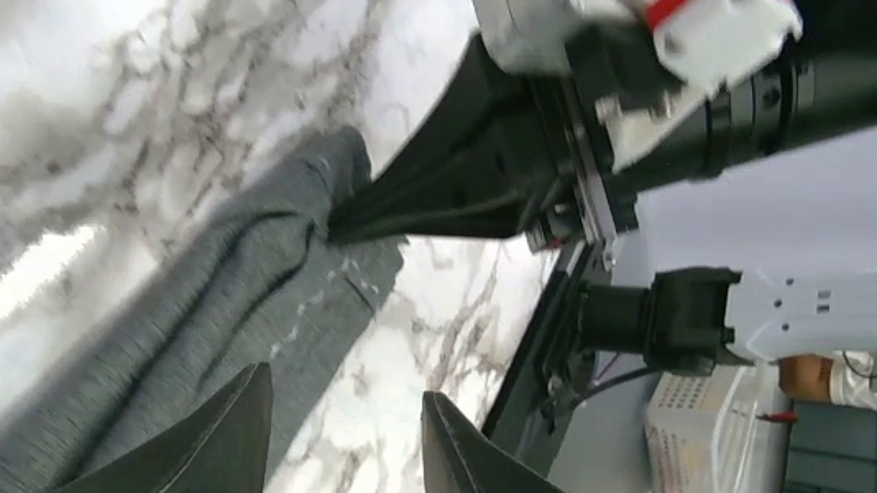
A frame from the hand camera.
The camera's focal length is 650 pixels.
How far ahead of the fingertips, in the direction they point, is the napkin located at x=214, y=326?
approximately 6.8 cm
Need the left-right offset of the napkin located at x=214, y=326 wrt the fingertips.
5.2 cm left
